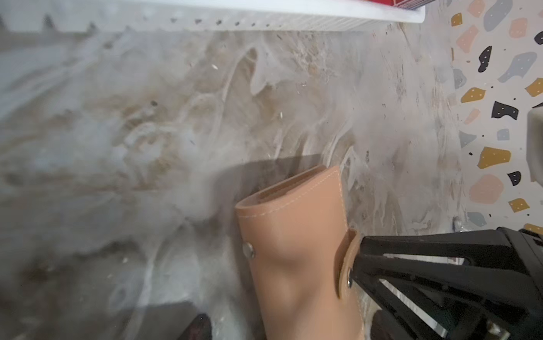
Q1. Please tell me the depth of the surface at column 96, row 263 as seen from the camera.
A1. About 7.6 centimetres.

Q2. farther from camera: the surface at column 247, row 114 or the surface at column 190, row 243?
A2. The surface at column 247, row 114.

Q3. What's the as-the-crow-flies distance from the surface at column 287, row 306 to the surface at column 96, row 263?
A3. About 6.5 centimetres.

